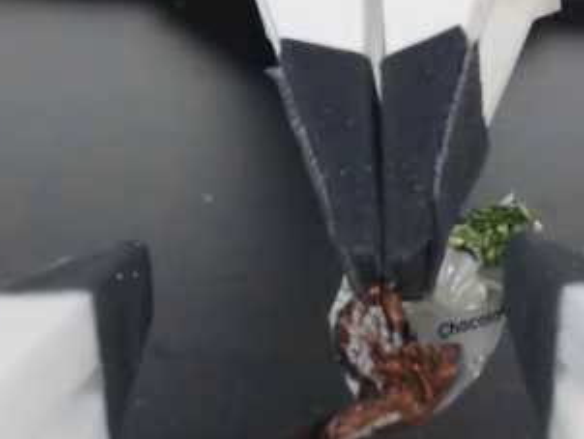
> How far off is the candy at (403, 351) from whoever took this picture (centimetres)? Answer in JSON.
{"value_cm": 16.2}
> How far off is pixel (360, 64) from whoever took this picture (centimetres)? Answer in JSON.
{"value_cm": 16.5}
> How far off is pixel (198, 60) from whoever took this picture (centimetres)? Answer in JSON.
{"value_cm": 53.7}
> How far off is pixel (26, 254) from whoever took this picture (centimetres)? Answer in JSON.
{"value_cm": 43.8}
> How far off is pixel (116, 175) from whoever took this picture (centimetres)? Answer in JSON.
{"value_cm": 47.4}
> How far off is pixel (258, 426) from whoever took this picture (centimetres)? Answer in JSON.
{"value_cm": 38.0}
